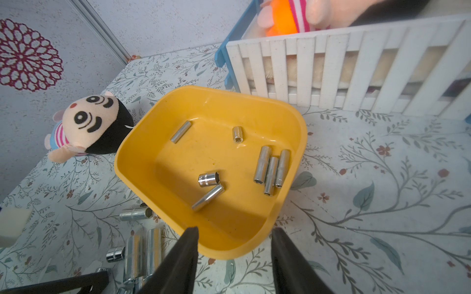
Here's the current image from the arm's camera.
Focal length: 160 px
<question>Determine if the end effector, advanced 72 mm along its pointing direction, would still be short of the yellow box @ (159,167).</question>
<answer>Yes</answer>
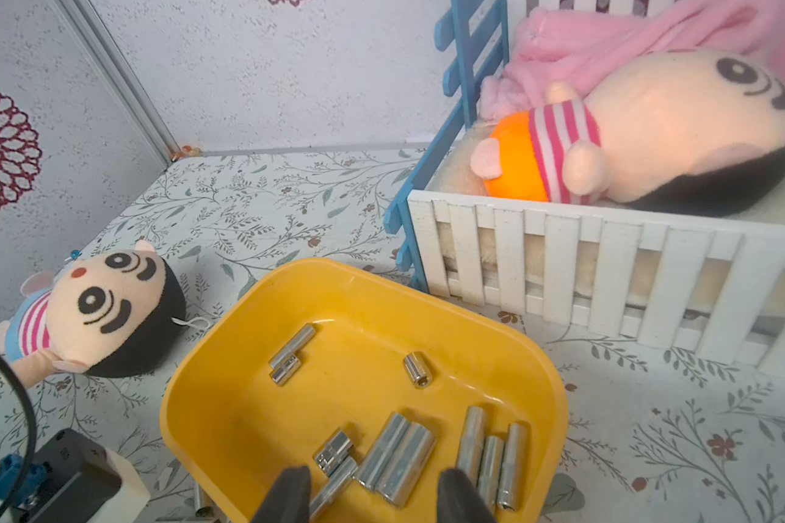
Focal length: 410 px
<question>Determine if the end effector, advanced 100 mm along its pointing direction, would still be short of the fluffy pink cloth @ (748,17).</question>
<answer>Yes</answer>
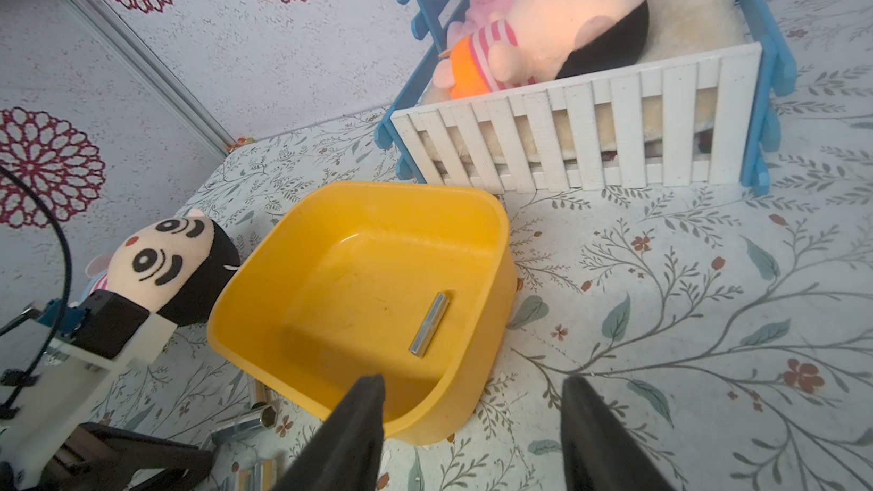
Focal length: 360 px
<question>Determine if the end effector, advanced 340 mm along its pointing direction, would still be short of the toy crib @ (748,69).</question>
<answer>No</answer>
